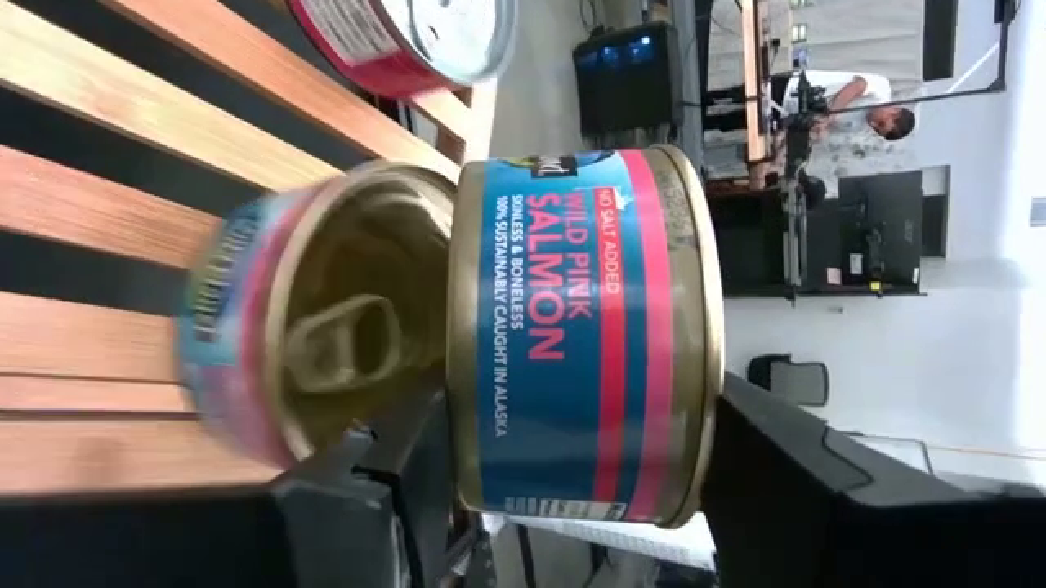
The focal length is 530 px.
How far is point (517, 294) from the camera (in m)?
0.087
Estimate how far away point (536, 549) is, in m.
2.087
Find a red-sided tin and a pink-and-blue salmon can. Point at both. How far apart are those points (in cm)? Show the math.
Red-sided tin: at (409, 46), depth ≈ 15.0 cm
Pink-and-blue salmon can: at (585, 294), depth ≈ 8.7 cm
Offset across the image ≈ 8.2 cm
Depth offset = 15.0 - 8.7 = 6.3 cm
Distance = sqrt(offset across the image^2 + depth offset^2) = sqrt(8.2^2 + 6.3^2) = 10.3 cm
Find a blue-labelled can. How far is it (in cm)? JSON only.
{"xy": [339, 268], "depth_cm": 11.5}
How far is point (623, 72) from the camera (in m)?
2.443
